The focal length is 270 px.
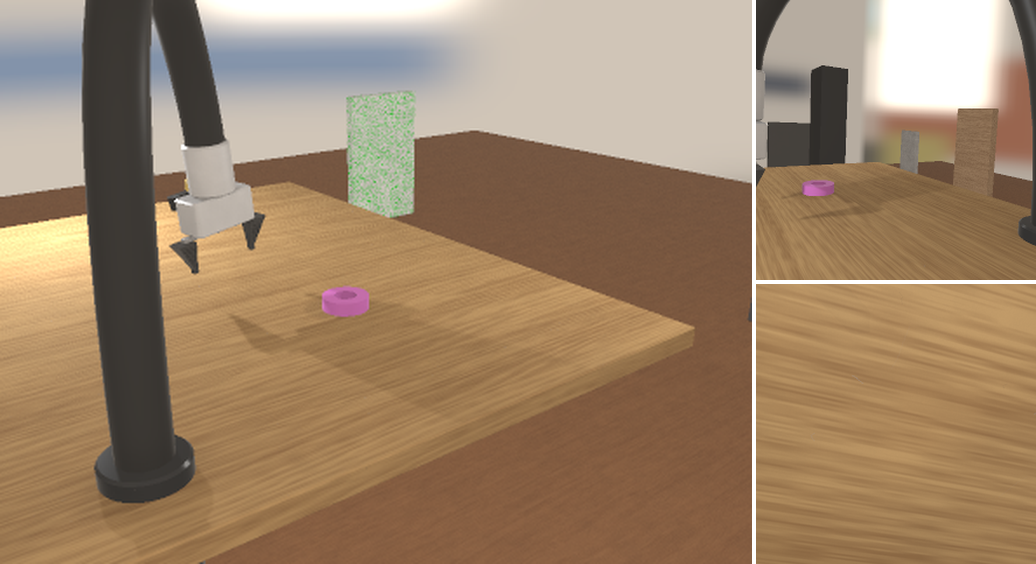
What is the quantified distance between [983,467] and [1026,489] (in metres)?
0.028

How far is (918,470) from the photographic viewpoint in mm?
132

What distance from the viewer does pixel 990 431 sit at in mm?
130

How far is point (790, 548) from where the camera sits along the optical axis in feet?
0.450

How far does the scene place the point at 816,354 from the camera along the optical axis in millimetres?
118

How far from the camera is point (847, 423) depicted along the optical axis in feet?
0.411

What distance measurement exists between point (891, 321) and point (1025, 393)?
0.072 meters

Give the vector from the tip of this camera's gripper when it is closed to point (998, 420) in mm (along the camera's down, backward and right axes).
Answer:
(-39, -45, 50)

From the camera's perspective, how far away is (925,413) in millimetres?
126

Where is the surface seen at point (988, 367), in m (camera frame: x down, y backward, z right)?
(-0.026, -0.123, 0.043)

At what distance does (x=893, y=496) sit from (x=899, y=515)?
11mm

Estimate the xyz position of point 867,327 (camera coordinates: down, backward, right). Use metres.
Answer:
(-0.042, -0.117, -0.012)

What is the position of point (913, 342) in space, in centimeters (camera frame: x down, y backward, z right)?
(-3.6, -11.9, 0.8)

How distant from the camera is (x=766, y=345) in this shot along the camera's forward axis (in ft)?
0.381

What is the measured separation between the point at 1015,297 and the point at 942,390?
0.171ft

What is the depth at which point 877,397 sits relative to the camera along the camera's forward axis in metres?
0.123

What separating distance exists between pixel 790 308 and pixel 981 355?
85 mm

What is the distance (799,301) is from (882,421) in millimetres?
61

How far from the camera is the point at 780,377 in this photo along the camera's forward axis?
0.119 metres
